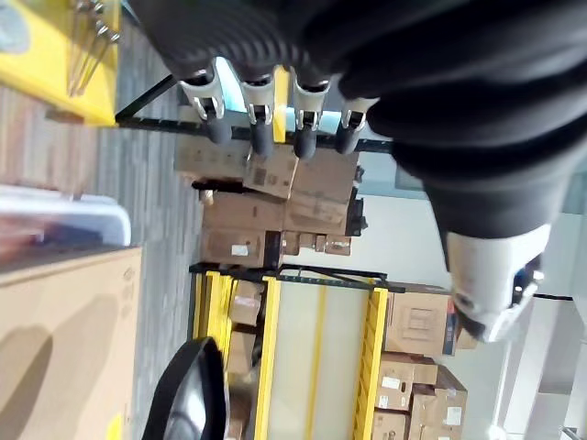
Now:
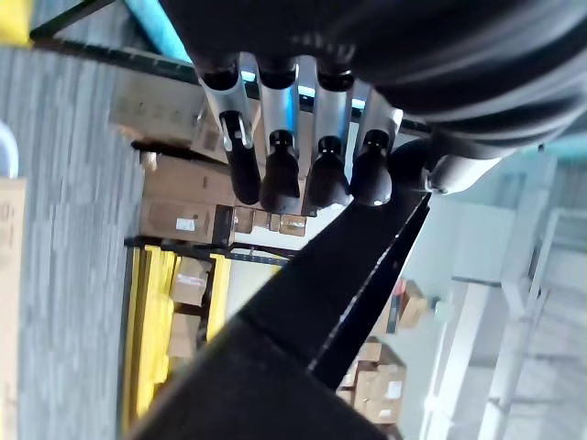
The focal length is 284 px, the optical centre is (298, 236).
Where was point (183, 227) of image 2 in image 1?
[238, 253]
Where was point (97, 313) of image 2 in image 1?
[168, 333]
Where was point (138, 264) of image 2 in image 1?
[201, 288]
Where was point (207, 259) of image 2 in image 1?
[260, 282]
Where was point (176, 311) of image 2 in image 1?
[234, 330]
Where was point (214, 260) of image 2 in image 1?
[266, 283]
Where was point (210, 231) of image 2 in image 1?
[261, 255]
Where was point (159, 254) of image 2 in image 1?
[218, 278]
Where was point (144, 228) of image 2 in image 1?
[204, 255]
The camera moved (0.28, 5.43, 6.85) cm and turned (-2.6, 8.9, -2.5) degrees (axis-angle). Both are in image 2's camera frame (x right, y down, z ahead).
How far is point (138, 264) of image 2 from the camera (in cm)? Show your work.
In image 1: (201, 288)
Lens distortion: small
Corrected for the turn = (201, 288) rotated by (2.6, -8.9, 2.5) degrees = (147, 272)
Shift in x = 147 - 138 = 9 px, too small to triangulate
Estimated depth ≈ 153.3 cm
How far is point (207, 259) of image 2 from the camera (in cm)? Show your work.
In image 1: (260, 282)
Lens distortion: small
Corrected for the turn = (260, 282) rotated by (2.6, -8.9, 2.5) degrees = (212, 267)
Shift in y = 267 - 259 = 8 px, too small to triangulate
Estimated depth ≈ 157.6 cm
